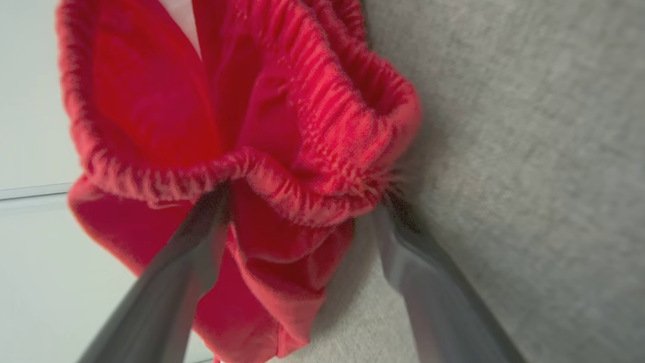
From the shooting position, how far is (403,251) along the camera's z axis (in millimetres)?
78

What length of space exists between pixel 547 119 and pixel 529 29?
15mm

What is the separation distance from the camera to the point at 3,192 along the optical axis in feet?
2.114

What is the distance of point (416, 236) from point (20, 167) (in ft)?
2.698

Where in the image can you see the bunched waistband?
(260, 83)

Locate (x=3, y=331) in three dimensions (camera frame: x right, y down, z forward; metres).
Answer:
(-0.841, 0.401, 0.855)

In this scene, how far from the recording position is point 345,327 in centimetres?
14.4

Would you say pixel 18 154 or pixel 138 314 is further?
pixel 18 154

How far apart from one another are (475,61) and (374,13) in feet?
0.120

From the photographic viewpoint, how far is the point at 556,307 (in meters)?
0.069

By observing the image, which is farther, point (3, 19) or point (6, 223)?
point (6, 223)

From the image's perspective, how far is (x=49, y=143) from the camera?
621 millimetres

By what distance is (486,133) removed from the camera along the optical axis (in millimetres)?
71

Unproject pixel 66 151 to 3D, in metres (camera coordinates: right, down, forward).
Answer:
(-0.504, -0.058, 0.643)

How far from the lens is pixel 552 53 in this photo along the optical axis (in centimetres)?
5.8

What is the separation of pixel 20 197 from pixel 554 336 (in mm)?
887

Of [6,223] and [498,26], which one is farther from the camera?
[6,223]

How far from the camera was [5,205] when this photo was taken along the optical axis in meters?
0.658
